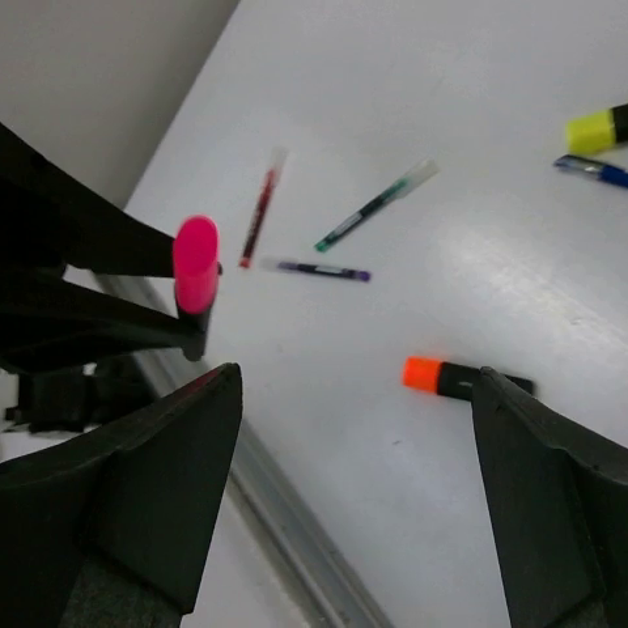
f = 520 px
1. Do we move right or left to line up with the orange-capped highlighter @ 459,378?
right
